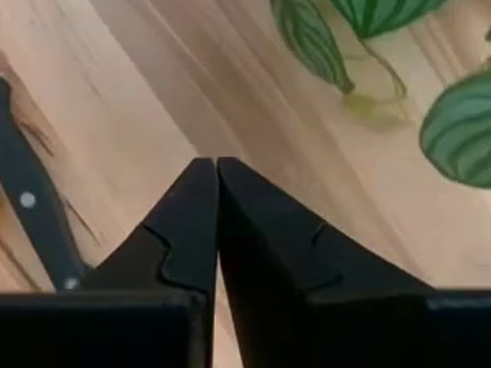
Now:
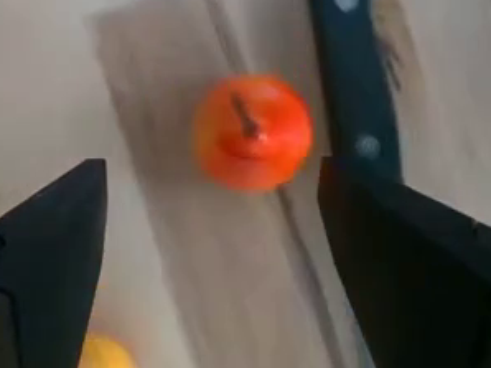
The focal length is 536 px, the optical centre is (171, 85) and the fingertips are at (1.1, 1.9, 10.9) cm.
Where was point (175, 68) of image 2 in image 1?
out of view
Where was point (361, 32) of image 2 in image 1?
[2, 131]
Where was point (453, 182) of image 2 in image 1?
[107, 203]
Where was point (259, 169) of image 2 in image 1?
out of view
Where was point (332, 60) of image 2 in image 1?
out of view
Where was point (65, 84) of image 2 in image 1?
out of view
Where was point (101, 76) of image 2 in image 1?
out of view
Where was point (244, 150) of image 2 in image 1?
out of view
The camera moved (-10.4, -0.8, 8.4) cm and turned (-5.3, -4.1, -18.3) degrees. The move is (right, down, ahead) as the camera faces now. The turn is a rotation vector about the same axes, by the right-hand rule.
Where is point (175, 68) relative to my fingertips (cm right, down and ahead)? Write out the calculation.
Match in image 1: out of view, so can't triangulate
Depth ≈ 15.9 cm
Right of the camera = (x - centre x) × depth / focal length = (175 - 171) × 15.9 / 536 = 0.1 cm
Down from the camera = (y - centre y) × depth / focal length = (68 - 85) × 15.9 / 536 = -0.5 cm
From the fingertips = (right, down, depth) - fingertips = (0.1, -0.5, 15.9) - (1.1, 1.9, 10.9) = (-1.0, -2.4, 5.0) cm
Between the fingers? no
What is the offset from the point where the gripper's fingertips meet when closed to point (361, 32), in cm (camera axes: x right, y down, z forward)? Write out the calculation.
Match in image 1: (2, 131)
Lens distortion: small
Without the rotation = (2, 131) rotated by (5.3, 4.1, 18.3) degrees = (45, 33)
Disparity in x = 45 - 361 = -316 px
Pixels from centre = 45 - 171 = -126 px
Depth = (focal length × move right - pixels from centre × move ahead) / disparity = (536 × (-10.4) - (-126) × 8.4) / (-316) = (-5574.4 - (-1058.4)) / (-316) = -4516 / (-316) = 14.3 cm
Right of the camera = (x - centre x) × depth / focal length = (361 - 171) × 14.3 / 536 = 5.1 cm
Down from the camera = (y - centre y) × depth / focal length = (32 - 85) × 14.3 / 536 = -1.4 cm
From the fingertips = (right, down, depth) - fingertips = (5.1, -1.4, 14.3) - (1.1, 1.9, 10.9) = (4.0, -3.3, 3.4) cm
Between the fingers? no
